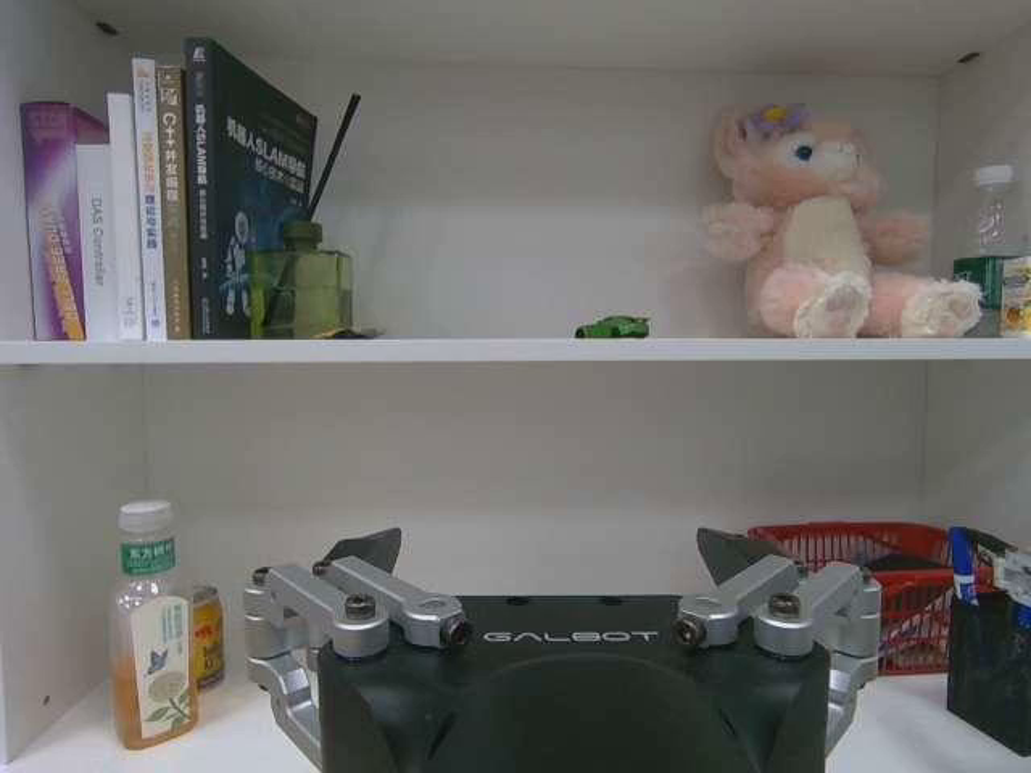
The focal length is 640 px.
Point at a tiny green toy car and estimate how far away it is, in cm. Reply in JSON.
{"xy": [614, 326], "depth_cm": 62.6}
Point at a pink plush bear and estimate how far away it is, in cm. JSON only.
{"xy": [807, 234], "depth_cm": 66.3}
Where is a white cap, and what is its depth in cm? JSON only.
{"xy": [145, 516], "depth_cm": 54.2}
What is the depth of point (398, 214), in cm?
74.6
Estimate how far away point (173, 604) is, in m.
0.544
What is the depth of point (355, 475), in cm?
76.5
